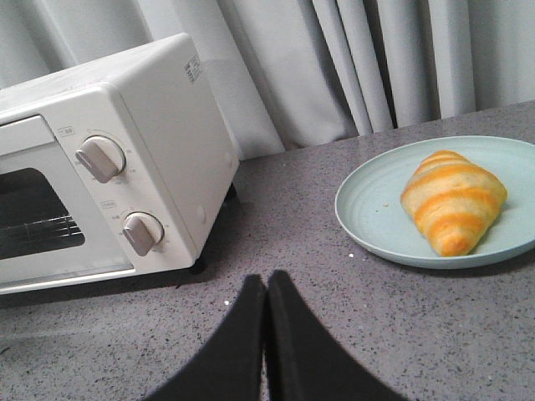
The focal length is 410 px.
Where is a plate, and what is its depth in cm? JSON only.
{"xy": [370, 212], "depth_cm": 41.8}
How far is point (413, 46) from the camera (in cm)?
52.3
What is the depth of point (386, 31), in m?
0.517
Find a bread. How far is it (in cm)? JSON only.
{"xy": [452, 198], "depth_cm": 33.3}
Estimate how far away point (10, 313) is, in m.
0.464
